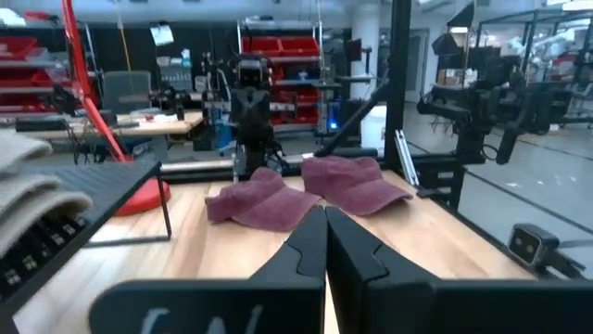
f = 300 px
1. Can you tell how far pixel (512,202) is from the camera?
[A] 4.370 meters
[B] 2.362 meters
[B]
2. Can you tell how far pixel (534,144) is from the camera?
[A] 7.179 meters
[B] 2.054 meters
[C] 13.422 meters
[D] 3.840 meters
[D]
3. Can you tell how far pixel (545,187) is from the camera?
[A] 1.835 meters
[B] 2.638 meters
[B]
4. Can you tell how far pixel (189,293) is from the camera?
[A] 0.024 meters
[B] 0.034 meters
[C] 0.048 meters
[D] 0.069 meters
[B]
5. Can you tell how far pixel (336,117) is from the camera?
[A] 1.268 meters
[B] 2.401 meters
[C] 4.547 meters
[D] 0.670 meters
[C]
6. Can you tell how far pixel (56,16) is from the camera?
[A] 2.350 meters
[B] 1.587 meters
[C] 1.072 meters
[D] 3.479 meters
[D]
